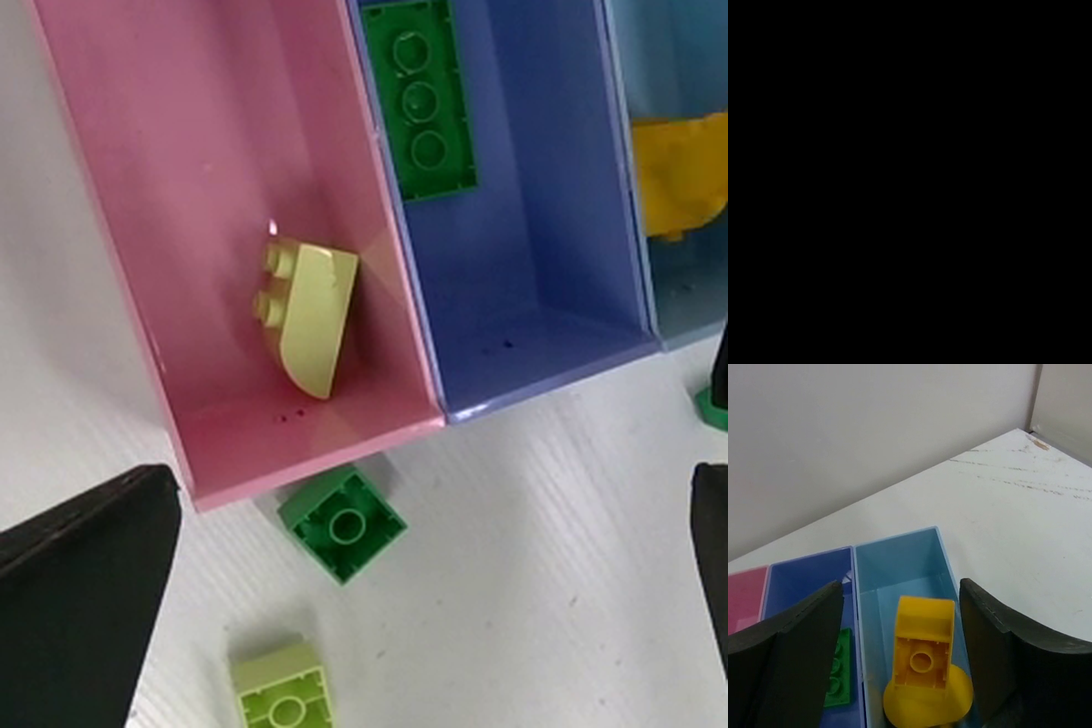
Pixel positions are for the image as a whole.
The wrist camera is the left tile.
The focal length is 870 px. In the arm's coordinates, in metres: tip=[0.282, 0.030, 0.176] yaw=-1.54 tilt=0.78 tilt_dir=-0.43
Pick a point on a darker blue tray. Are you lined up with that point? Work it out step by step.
Darker blue tray: at (512, 269)
Where the gripper would land if lowered vertically: (257, 351)
Offset right in the image ≈ 0.098 m
Offset up in the image ≈ 0.024 m
Image right, in the arm's axes = (cos(yaw), sin(yaw)) = (cos(-1.54), sin(-1.54)) = (0.031, -1.000)
Image up, in the arm's axes = (-sin(yaw), cos(yaw)) = (1.000, 0.031)
Move = offset right · image right + offset up · image up = 0.098 · (0.031, -1.000) + 0.024 · (1.000, 0.031) = (0.027, -0.097) m
New position = tip + move = (0.282, 0.030) + (0.027, -0.097) = (0.309, -0.067) m
Length of the move = √(0.027² + (-0.097)²) = 0.101 m
Lined up (within 0.02 m)? 0.101 ≥ 0.02, so no
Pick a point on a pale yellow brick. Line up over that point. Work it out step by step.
Pale yellow brick: at (313, 313)
Where the gripper would land if lowered vertically: (257, 351)
Offset right in the image ≈ 0.013 m
Offset up in the image ≈ 0.015 m
Image right, in the arm's axes = (cos(yaw), sin(yaw)) = (cos(-1.54), sin(-1.54)) = (0.031, -1.000)
Image up, in the arm's axes = (-sin(yaw), cos(yaw)) = (1.000, 0.031)
Move = offset right · image right + offset up · image up = 0.013 · (0.031, -1.000) + 0.015 · (1.000, 0.031) = (0.015, -0.013) m
New position = tip + move = (0.282, 0.030) + (0.015, -0.013) = (0.297, 0.017) m
Length of the move = √(0.015² + (-0.013)²) = 0.01985 m
Lined up before moving (within 0.02 m)? 0.01985 < 0.02, so yes
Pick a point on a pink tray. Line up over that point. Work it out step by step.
Pink tray: at (169, 179)
Where the gripper would land if lowered vertically: (257, 351)
Offset right in the image ≈ -0.024 m
Offset up in the image ≈ 0.056 m
Image right, in the arm's axes = (cos(yaw), sin(yaw)) = (cos(-1.54), sin(-1.54)) = (0.031, -1.000)
Image up, in the arm's axes = (-sin(yaw), cos(yaw)) = (1.000, 0.031)
Move = offset right · image right + offset up · image up = -0.024 · (0.031, -1.000) + 0.056 · (1.000, 0.031) = (0.055, 0.026) m
New position = tip + move = (0.282, 0.030) + (0.055, 0.026) = (0.337, 0.056) m
Length of the move = √(0.055² + 0.026²) = 0.061 m
Lined up before moving (within 0.02 m)? 0.061 ≥ 0.02, so no
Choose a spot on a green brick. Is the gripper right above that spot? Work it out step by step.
Green brick: at (419, 65)
Where the gripper would land if lowered vertically: (257, 351)
Offset right in the image ≈ 0.057 m
Offset up in the image ≈ 0.093 m
Image right, in the arm's axes = (cos(yaw), sin(yaw)) = (cos(-1.54), sin(-1.54)) = (0.031, -1.000)
Image up, in the arm's axes = (-sin(yaw), cos(yaw)) = (1.000, 0.031)
Move = offset right · image right + offset up · image up = 0.057 · (0.031, -1.000) + 0.093 · (1.000, 0.031) = (0.095, -0.054) m
New position = tip + move = (0.282, 0.030) + (0.095, -0.054) = (0.377, -0.024) m
Length of the move = √(0.095² + (-0.054)²) = 0.109 m
Lined up (within 0.02 m)? 0.109 ≥ 0.02, so no
